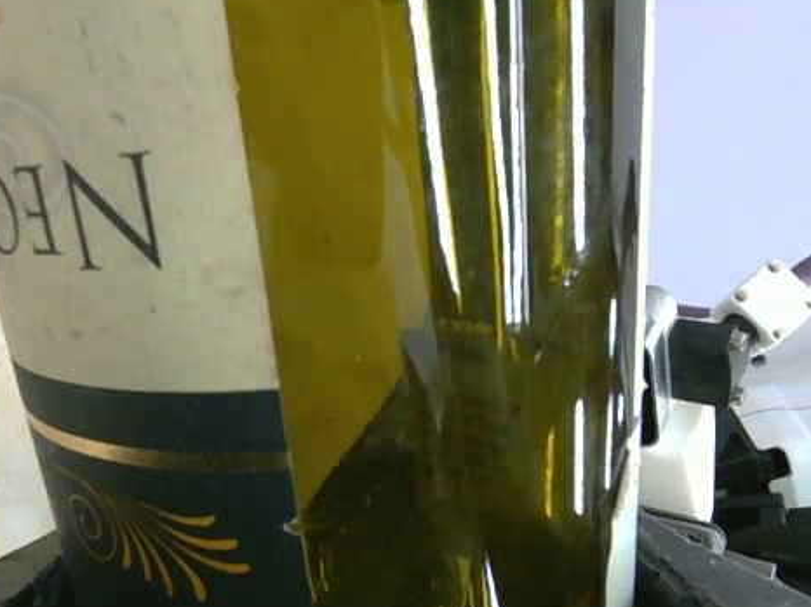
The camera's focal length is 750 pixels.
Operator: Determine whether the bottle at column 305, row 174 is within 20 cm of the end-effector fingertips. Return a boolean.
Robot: true
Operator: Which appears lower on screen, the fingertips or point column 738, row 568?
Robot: point column 738, row 568
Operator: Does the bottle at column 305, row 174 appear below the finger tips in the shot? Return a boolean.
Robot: false
